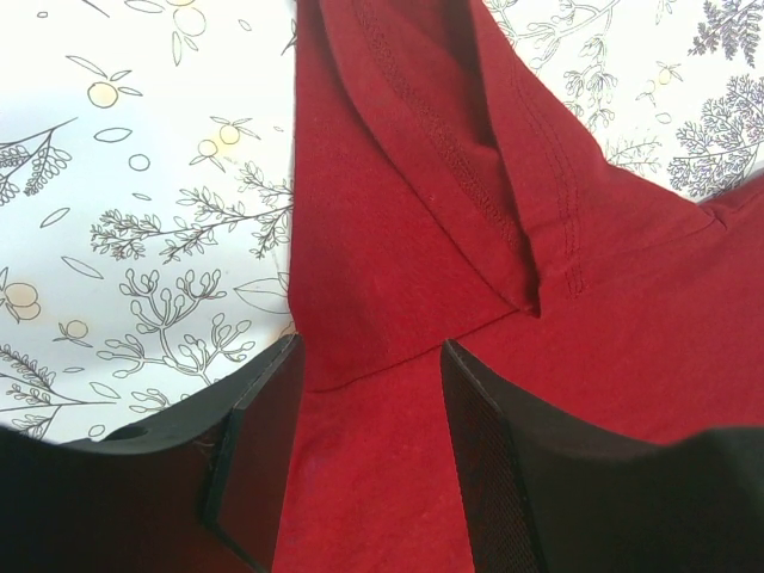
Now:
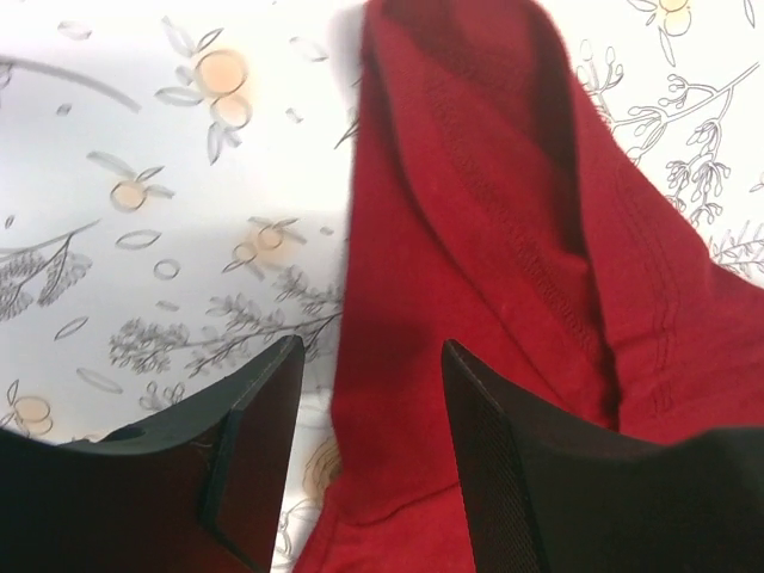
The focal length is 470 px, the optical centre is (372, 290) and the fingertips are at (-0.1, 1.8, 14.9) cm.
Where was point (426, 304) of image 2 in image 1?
[366, 194]
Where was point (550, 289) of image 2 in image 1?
[472, 178]
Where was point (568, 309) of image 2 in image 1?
[487, 198]
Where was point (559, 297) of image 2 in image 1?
[478, 187]
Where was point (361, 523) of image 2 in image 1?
[318, 390]
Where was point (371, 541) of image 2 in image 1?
[329, 409]
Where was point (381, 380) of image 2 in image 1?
[332, 264]
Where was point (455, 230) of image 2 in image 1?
[386, 125]
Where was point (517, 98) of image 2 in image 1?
[429, 12]
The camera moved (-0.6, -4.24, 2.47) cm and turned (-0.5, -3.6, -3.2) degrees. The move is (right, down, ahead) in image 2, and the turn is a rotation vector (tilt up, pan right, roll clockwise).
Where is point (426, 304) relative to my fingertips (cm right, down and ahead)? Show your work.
In image 1: (366, 194)
Lens distortion: small
Corrected for the turn = (366, 194) rotated by (0.5, 3.6, 3.2) degrees = (401, 190)
Shift in y = 190 - 304 = -114 px
Pixels from centre = 190 - 290 = -100 px
Depth = (focal length * move down - pixels from centre * move ahead) / shift = (470 * (-4.24) - (-100) * 2.47) / (-114) = (-1992.8 - (-247)) / (-114) = -1745.8 / (-114) = 15.3 cm
Right of the camera = (x - centre x) * depth / focal length = (426 - 372) * 15.3 / 470 = 1.8 cm
Down from the camera = (y - centre y) * depth / focal length = (304 - 290) * 15.3 / 470 = 0.5 cm
From the fingertips = (right, down, depth) - fingertips = (1.8, 0.5, 15.3) - (-0.1, 1.8, 14.9) = (1.9, -1.3, 0.4) cm
If I closed now, would that point be between the fingertips? maybe
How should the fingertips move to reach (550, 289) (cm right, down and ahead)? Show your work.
In image 1: (472, 178)
Lens distortion: small
Corrected for the turn = (472, 178) rotated by (0.5, 3.6, 3.2) degrees = (510, 179)
Shift in y = 179 - 289 = -110 px
Pixels from centre = 179 - 290 = -111 px
Depth = (focal length * move down - pixels from centre * move ahead) / shift = (470 * (-4.24) - (-111) * 2.47) / (-110) = (-1992.8 - (-274.17)) / (-110) = -1718.63 / (-110) = 15.6 cm
Right of the camera = (x - centre x) * depth / focal length = (550 - 372) * 15.6 / 470 = 5.9 cm
Down from the camera = (y - centre y) * depth / focal length = (289 - 290) * 15.6 / 470 = 0.0 cm
From the fingertips = (right, down, depth) - fingertips = (5.9, 0.0, 15.6) - (-0.1, 1.8, 14.9) = (6.0, -1.8, 0.7) cm
If I closed now, would that point be between the fingertips? no
